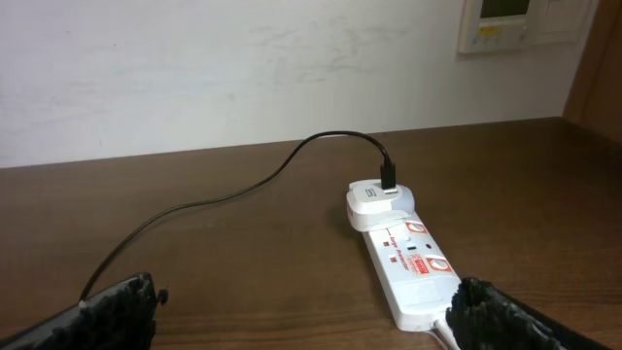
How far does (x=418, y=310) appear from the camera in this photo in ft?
0.816

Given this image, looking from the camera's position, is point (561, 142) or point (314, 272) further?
point (561, 142)

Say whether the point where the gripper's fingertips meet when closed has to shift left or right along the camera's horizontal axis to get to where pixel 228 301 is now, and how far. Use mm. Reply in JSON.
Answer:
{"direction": "left", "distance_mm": 75}

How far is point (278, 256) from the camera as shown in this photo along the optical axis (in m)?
0.346

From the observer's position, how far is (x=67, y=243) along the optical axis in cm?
39.1

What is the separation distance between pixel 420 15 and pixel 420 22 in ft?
0.039

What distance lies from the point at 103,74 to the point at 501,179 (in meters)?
0.657

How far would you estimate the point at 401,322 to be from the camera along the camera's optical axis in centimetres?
25.5

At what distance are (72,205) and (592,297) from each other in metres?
0.635

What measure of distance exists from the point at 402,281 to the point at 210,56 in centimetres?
46.3

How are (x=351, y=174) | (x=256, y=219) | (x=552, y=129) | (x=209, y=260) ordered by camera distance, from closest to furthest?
(x=209, y=260)
(x=256, y=219)
(x=351, y=174)
(x=552, y=129)

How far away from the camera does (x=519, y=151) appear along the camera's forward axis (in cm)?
51.5

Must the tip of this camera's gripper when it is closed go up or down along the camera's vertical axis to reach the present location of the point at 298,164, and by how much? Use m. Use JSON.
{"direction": "up", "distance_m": 0.050}

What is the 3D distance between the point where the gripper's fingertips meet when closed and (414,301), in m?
0.194

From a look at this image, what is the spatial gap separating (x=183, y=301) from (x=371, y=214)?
20.2 centimetres

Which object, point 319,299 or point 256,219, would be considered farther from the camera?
point 256,219

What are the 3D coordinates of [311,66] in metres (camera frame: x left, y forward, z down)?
(-0.005, 0.552, -0.188)

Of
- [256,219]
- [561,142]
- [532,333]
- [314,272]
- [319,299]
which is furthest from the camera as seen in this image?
[561,142]

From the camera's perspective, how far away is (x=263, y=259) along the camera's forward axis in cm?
34.3

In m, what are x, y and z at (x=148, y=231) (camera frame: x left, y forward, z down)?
(0.204, 0.399, 0.074)

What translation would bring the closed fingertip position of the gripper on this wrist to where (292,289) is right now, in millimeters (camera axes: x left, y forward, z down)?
(16, 210, 76)

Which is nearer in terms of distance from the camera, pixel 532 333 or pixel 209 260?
pixel 532 333

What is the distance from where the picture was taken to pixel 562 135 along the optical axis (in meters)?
0.555

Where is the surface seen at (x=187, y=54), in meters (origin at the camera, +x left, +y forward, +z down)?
(0.205, 0.529, -0.200)

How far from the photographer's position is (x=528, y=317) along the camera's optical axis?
67mm

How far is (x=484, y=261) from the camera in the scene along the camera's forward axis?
317 millimetres

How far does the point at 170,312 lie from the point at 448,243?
290 mm
